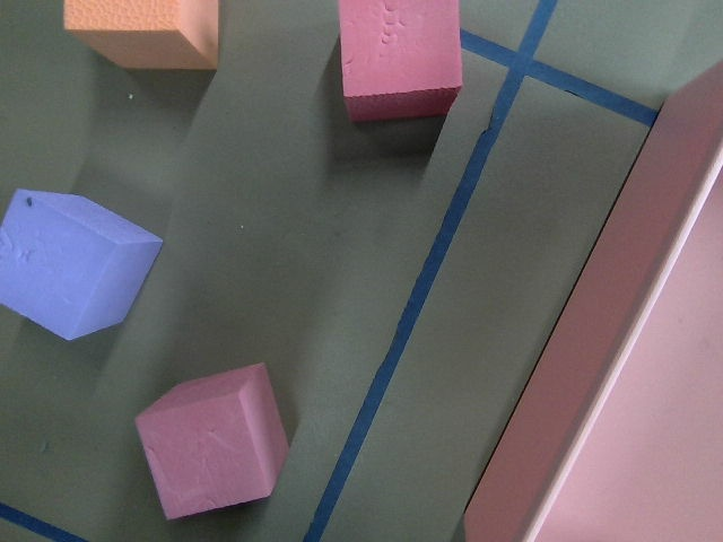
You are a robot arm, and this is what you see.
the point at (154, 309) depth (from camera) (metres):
0.332
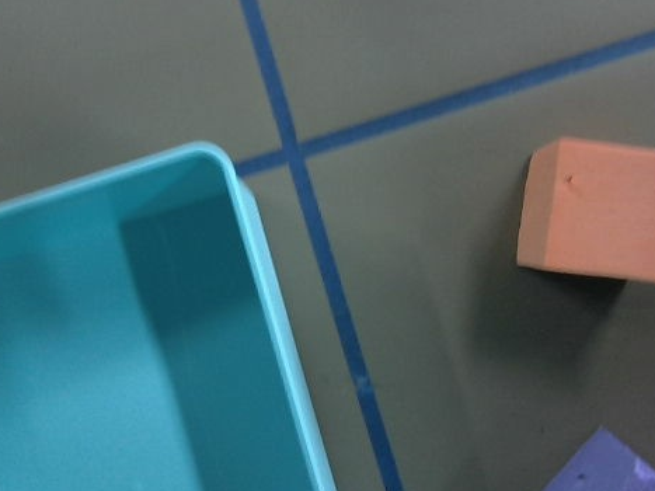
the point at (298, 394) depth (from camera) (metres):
0.286
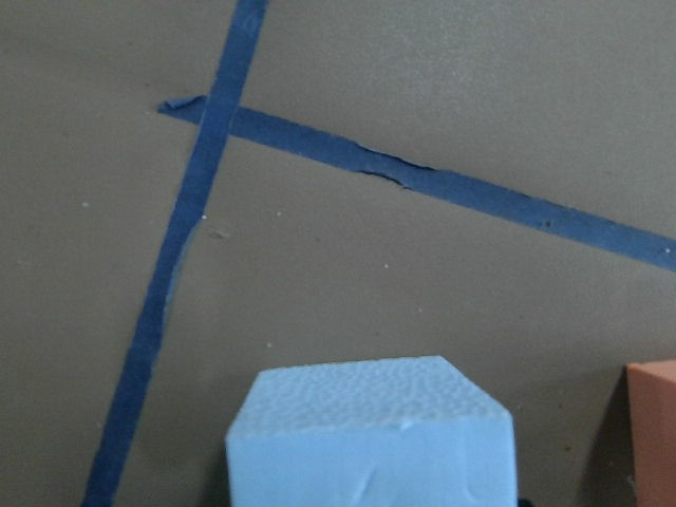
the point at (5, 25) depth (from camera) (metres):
0.154
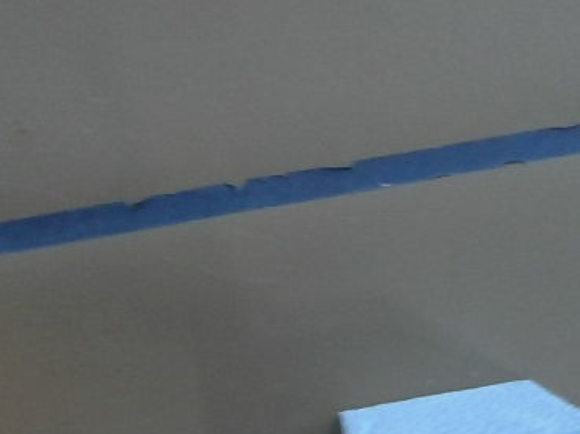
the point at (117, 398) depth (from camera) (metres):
0.225
